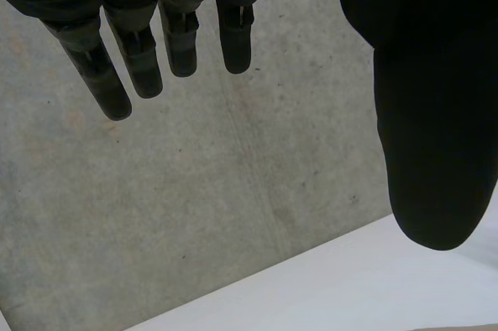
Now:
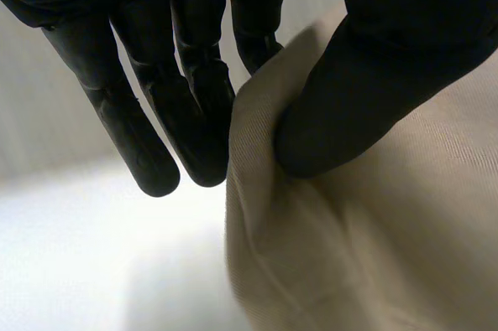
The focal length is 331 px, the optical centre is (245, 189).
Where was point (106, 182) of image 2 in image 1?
[166, 323]
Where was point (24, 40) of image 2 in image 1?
[92, 216]
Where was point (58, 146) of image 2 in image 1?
[121, 295]
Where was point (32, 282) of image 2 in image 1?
out of view
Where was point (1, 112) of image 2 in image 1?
[73, 276]
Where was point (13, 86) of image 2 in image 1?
[83, 253]
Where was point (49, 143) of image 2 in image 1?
[113, 295]
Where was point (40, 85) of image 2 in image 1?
[105, 248]
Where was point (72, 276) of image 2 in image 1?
out of view
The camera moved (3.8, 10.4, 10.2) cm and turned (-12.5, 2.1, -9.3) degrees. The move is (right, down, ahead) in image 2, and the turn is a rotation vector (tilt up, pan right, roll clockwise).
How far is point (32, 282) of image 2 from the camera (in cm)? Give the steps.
Match in image 1: out of view, so can't triangulate
Depth by eye ≈ 36.1 cm
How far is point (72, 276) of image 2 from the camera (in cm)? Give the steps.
Match in image 1: out of view, so can't triangulate
Depth by eye ≈ 36.5 cm
